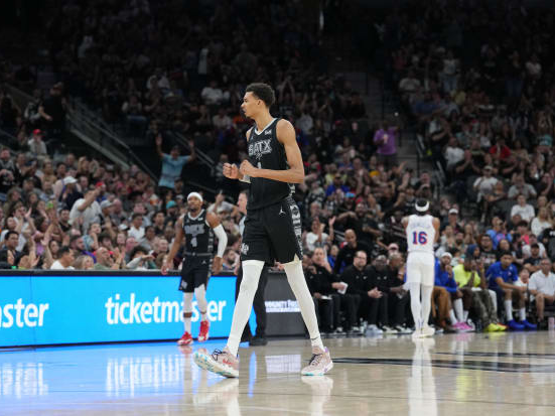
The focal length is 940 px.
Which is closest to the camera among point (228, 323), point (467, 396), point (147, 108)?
point (467, 396)

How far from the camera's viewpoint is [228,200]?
22.3 m

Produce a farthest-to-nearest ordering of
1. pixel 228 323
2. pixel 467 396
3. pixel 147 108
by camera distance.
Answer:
pixel 147 108 > pixel 228 323 > pixel 467 396

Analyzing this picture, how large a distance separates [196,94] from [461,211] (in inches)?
301

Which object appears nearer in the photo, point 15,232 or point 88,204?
point 15,232

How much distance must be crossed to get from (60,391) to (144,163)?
1645 cm

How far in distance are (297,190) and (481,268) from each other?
186 inches

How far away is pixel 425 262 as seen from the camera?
52.1 feet

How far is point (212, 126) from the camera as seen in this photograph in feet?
78.7

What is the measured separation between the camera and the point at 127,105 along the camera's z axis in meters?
23.7

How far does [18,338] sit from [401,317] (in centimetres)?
841

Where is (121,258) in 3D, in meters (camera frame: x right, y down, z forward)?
(-2.63, 0.85, 15.84)

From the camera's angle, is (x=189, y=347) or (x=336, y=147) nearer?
(x=189, y=347)

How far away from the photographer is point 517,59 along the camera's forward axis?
28.6m

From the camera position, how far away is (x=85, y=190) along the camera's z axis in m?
18.4

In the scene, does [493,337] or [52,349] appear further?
[493,337]

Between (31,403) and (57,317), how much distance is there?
289 inches

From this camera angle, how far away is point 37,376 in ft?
27.3

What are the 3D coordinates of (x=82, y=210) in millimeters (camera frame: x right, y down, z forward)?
(-3603, 37, 17327)

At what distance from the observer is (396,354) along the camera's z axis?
11.1m

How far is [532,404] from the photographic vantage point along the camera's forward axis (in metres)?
6.00

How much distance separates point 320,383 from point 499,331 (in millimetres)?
12308

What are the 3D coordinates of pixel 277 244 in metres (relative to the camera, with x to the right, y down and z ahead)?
(0.00, 0.32, 8.23)
